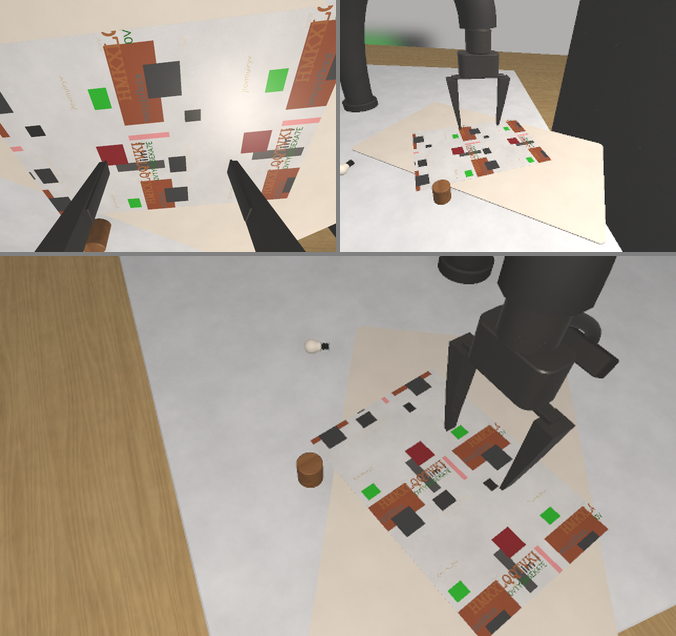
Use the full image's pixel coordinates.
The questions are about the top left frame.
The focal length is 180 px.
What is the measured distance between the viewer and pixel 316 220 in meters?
0.264

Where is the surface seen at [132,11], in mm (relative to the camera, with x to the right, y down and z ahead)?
(-23, -75, 118)

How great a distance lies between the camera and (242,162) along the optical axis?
0.195 m

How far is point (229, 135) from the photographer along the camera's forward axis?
6.88 inches

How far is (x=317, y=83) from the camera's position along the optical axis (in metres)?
0.148

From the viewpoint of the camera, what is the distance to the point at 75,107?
15.5 centimetres

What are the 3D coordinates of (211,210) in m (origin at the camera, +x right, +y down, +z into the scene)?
(0.059, 0.115, 0.244)

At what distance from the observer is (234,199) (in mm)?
231

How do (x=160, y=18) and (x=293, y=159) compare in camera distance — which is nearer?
(x=160, y=18)

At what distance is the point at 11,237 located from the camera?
273 mm

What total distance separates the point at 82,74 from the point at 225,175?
175 millimetres

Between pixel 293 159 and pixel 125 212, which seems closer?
pixel 293 159

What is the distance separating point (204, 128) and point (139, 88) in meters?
0.069

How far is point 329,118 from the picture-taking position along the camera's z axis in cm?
16.7

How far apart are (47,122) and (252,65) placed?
0.590 feet

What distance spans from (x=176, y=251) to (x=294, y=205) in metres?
0.202

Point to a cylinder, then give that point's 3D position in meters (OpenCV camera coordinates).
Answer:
(98,236), at (-0.089, 0.142, 0.232)
